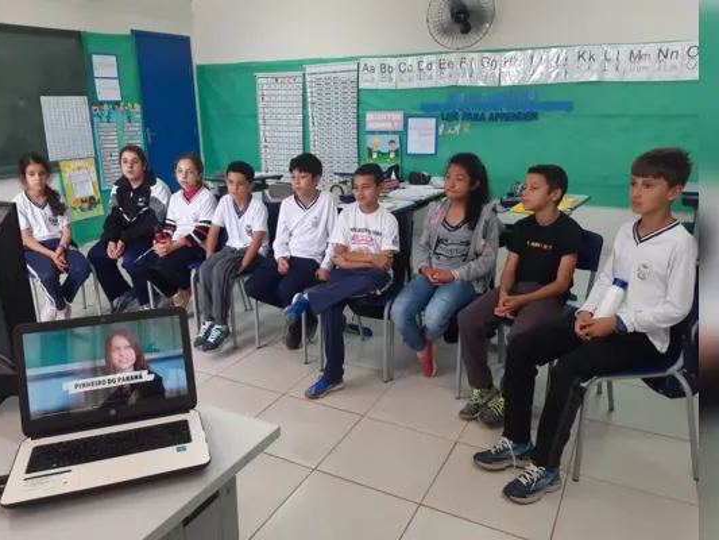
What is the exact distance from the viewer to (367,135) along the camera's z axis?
18.3 ft

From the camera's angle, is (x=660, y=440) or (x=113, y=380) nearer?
(x=113, y=380)

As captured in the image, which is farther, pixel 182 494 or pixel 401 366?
pixel 401 366

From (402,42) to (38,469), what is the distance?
16.2 ft

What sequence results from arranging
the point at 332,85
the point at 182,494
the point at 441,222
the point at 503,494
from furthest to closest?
1. the point at 332,85
2. the point at 441,222
3. the point at 503,494
4. the point at 182,494

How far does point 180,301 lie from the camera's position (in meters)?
3.60

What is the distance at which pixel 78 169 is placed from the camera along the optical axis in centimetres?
518

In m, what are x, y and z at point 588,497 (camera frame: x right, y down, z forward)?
(0.77, 0.76, 2.03)

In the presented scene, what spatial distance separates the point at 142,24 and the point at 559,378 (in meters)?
5.29

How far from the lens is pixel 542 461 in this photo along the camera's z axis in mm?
2048

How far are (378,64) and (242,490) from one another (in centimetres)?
425

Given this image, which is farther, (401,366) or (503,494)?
(401,366)

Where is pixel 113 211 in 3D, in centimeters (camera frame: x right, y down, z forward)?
(-155, -37, 372)

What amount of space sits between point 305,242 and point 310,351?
0.60 meters

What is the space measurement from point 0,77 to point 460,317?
4087mm

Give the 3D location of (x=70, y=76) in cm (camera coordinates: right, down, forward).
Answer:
(-247, -166, 502)

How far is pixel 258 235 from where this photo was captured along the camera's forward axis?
3.31m

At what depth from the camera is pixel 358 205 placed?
3043 mm

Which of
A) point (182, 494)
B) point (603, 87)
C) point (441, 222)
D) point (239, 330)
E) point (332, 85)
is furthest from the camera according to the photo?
point (332, 85)

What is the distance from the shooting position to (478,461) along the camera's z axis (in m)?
2.18

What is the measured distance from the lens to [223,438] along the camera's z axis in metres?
1.16

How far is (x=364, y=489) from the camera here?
2.08 m

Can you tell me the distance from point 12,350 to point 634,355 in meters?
1.80
